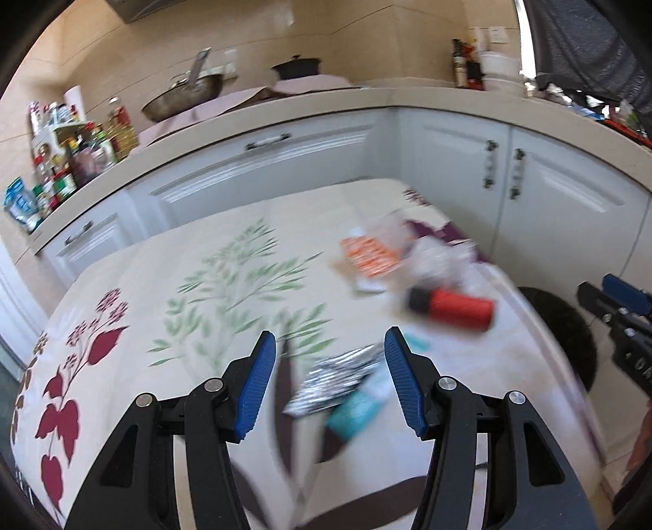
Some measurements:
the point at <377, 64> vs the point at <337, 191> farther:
the point at <377, 64>
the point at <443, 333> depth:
0.173 m
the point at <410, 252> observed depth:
0.213 m
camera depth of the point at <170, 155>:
0.465 m
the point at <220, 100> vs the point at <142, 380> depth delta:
0.367 m
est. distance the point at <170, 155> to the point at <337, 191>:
0.427 m
